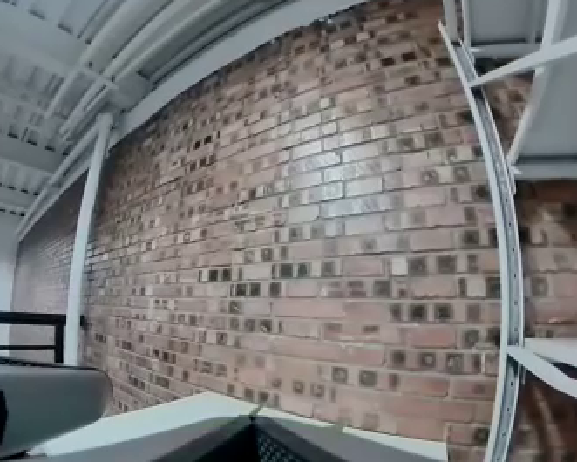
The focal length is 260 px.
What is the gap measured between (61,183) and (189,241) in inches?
113.62

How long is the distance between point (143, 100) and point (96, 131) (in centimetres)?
56.5

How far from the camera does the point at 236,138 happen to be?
44.76 inches

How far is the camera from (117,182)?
5.529ft

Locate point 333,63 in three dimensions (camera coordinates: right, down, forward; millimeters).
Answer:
(186, -662, 990)

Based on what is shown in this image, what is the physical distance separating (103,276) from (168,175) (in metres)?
0.835

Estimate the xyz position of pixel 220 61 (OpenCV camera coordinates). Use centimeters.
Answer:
(-35.9, -97.7, 139.0)

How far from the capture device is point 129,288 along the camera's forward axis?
1.274 m

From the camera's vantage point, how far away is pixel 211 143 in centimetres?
121.7

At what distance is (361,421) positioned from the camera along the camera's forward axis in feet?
1.934

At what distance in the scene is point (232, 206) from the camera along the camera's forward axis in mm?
1034

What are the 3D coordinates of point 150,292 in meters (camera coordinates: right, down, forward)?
(-0.681, 0.286, 1.166)

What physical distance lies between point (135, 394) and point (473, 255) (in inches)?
61.15

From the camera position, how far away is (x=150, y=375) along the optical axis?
1023 millimetres

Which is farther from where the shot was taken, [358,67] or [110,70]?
[110,70]

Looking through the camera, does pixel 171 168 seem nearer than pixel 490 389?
No

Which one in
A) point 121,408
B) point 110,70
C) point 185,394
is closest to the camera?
point 185,394

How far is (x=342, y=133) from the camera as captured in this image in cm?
88.5

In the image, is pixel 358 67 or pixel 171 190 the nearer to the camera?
pixel 358 67

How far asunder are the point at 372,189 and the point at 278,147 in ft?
1.339

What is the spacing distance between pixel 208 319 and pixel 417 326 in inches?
28.71

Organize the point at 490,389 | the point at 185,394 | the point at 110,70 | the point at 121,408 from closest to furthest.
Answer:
the point at 490,389 < the point at 185,394 < the point at 121,408 < the point at 110,70

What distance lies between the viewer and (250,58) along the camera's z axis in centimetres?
126.7
